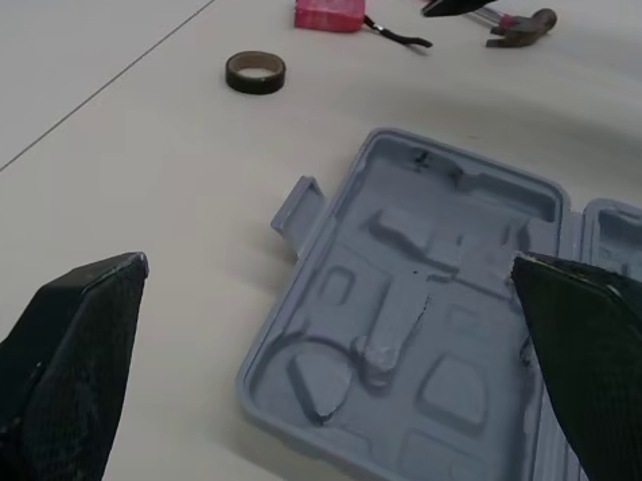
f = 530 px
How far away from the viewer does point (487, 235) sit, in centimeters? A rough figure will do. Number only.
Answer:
30
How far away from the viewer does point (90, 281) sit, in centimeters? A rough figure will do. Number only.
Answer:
8
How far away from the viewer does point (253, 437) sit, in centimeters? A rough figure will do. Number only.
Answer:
22
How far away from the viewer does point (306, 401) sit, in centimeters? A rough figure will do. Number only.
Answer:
22
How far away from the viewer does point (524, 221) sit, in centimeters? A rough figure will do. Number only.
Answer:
31
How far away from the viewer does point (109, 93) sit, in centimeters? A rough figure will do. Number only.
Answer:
37
